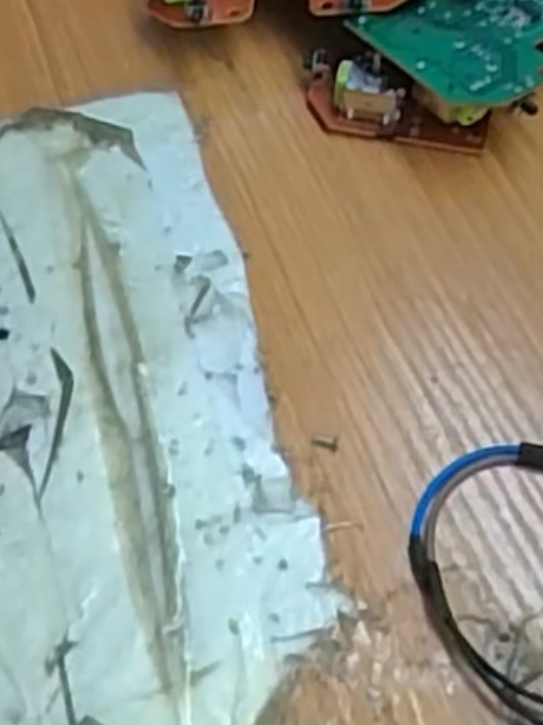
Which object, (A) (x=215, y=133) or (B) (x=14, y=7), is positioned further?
(B) (x=14, y=7)

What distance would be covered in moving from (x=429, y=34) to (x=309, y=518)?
149 millimetres

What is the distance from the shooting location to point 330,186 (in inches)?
11.65

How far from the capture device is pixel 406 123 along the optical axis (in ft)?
0.990

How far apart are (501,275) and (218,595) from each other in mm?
112

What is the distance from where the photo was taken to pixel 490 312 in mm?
269

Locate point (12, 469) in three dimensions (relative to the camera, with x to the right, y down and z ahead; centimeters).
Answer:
(-6.1, 2.5, 24.8)

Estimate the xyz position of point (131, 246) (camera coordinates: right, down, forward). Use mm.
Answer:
(-39, -32, 283)

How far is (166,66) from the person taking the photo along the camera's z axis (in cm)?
32.6

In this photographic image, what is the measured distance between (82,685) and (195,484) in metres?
0.049

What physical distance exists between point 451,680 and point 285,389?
0.250ft

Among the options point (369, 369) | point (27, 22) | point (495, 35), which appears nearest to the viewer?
point (369, 369)

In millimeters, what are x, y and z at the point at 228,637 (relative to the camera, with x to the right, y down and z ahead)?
(-9, 57, 225)

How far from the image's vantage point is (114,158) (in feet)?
0.985

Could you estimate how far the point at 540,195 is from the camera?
29.0 centimetres

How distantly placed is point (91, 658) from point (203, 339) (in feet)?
0.268

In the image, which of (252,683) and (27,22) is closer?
(252,683)

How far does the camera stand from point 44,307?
0.897 ft

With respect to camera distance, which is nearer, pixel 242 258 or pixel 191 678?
pixel 191 678

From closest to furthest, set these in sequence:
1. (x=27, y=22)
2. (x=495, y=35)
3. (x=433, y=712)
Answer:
(x=433, y=712), (x=495, y=35), (x=27, y=22)

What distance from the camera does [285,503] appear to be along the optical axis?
0.791ft

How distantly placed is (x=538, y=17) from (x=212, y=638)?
7.88 inches

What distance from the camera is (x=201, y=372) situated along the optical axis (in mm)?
260
